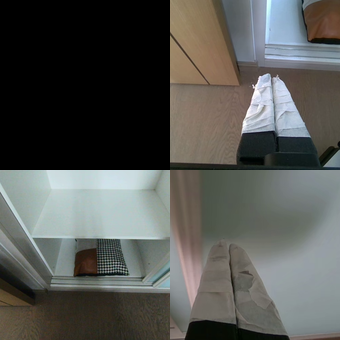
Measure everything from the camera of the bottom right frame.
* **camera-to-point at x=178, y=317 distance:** 50.2 centimeters
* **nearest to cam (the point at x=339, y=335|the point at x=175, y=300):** The point at x=175, y=300
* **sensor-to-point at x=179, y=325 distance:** 59.3 centimeters
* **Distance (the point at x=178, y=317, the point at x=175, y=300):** 14.1 centimeters
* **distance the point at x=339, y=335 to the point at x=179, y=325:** 65.5 centimeters
